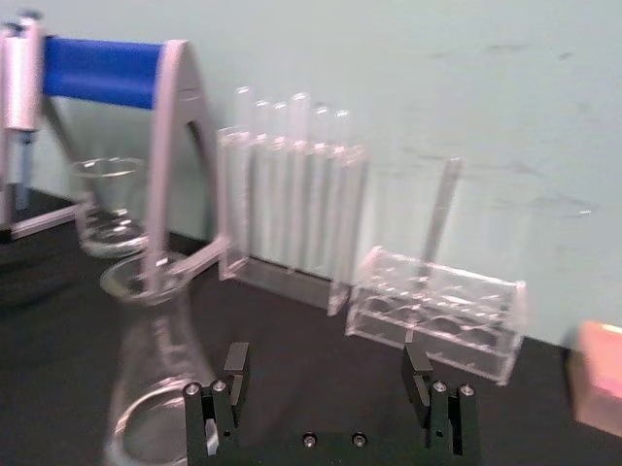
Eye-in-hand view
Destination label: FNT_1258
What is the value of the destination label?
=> The destination label is FNT_1258.
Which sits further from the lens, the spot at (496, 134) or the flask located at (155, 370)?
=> The spot at (496, 134).
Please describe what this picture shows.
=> The picture shows laboratory items, including clear glassware, racks holding tubes and a stand with a blue crosspiece, on a dark surface in front of a pale wall, with black gripper jaws at the bottom edge.
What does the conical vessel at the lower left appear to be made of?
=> Clear glass
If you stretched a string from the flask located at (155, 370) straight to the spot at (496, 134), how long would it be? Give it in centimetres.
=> 34.8 cm.
